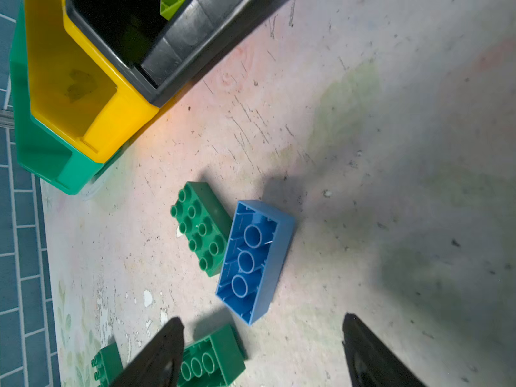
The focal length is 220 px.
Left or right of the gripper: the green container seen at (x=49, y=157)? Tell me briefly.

Left!

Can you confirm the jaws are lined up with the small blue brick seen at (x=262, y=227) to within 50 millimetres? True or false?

true

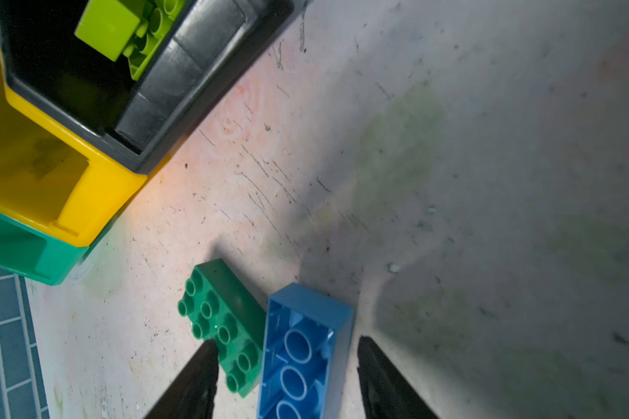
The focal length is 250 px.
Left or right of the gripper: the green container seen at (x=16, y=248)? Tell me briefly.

Left!

